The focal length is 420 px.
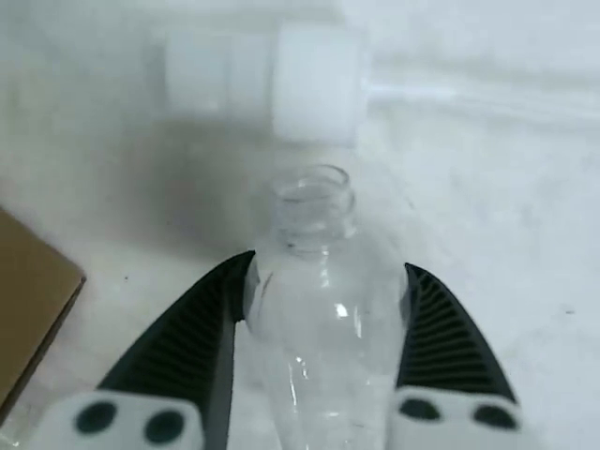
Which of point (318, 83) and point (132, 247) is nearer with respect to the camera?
point (318, 83)

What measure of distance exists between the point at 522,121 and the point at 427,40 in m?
0.032

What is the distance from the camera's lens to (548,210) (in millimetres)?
118

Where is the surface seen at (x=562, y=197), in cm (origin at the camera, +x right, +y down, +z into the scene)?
(6.9, -0.8, 11.5)

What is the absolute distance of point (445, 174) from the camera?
0.114 m

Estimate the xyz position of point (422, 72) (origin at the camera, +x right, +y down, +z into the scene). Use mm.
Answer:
(26, -36, 99)

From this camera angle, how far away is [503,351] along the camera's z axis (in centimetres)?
14.5

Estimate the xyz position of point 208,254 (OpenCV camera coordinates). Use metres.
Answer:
(-0.032, 0.009, 0.131)

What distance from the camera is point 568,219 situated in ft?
0.390

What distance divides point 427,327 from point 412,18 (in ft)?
0.239

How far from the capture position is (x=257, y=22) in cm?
9.2

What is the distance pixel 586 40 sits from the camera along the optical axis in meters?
0.094

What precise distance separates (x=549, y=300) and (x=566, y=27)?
3.19 inches

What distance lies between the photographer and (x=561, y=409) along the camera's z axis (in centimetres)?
15.9

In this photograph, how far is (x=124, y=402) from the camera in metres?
0.079

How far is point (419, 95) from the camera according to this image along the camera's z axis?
10.2cm

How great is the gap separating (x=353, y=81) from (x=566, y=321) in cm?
10.7

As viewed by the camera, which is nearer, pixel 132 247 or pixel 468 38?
pixel 468 38

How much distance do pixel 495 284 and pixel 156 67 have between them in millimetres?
114

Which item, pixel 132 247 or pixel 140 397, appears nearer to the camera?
pixel 140 397

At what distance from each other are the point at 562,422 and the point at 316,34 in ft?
0.555
